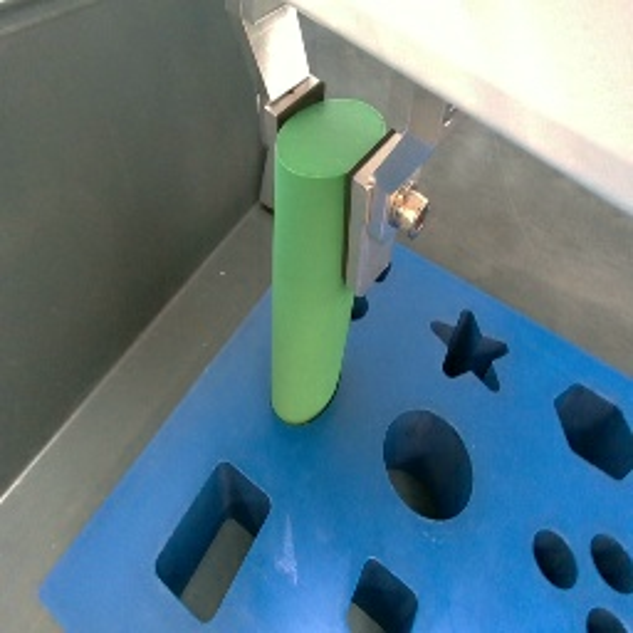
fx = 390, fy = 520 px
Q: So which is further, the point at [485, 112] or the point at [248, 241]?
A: point at [248, 241]
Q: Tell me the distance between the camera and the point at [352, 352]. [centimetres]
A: 21.1
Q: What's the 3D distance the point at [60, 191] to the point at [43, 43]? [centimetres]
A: 5.4
